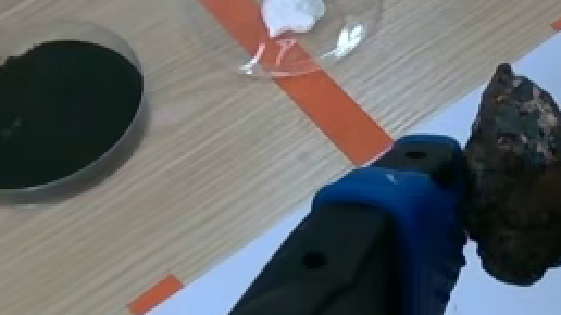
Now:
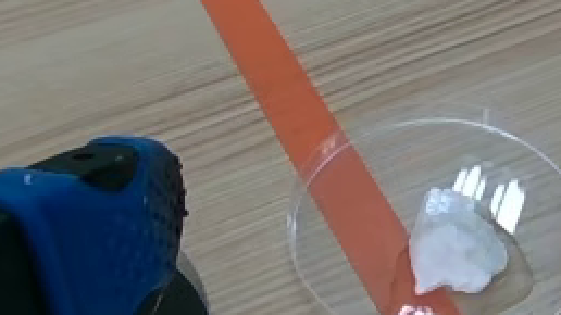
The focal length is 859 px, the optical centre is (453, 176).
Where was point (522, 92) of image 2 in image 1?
out of view
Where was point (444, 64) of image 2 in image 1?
out of view
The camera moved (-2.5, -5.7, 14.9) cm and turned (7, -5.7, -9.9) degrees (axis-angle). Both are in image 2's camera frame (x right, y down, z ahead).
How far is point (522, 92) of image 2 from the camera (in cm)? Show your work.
In image 1: out of view, so can't triangulate
Depth by eye: about 30.1 cm
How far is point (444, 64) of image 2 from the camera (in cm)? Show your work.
In image 1: out of view, so can't triangulate
Depth by eye: about 30.7 cm
